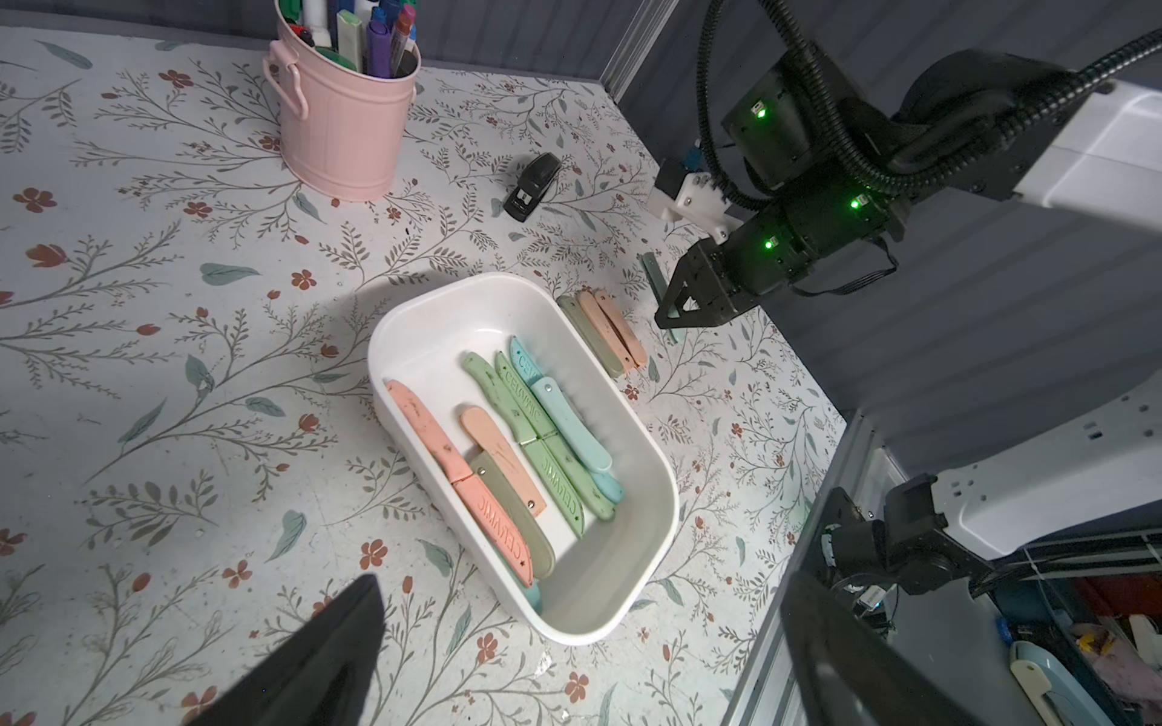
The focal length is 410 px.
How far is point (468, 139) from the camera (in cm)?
49.0
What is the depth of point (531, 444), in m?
0.350
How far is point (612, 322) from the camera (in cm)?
47.3
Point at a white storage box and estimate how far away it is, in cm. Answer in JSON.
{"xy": [486, 308], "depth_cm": 35.8}
